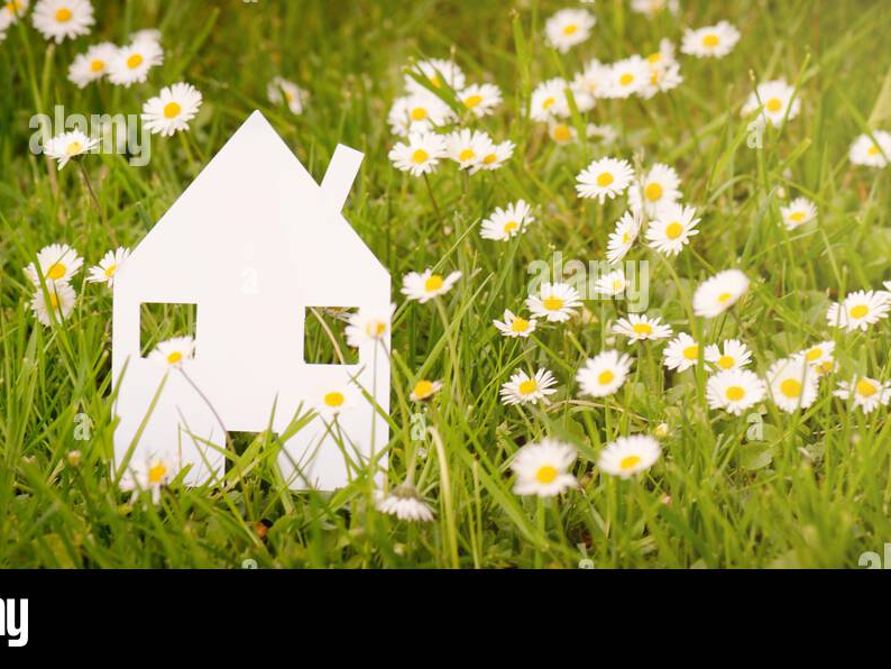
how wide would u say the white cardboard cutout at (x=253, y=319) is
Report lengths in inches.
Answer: About 3.7 inches
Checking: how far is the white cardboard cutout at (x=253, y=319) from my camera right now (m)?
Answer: About 0.579 metres
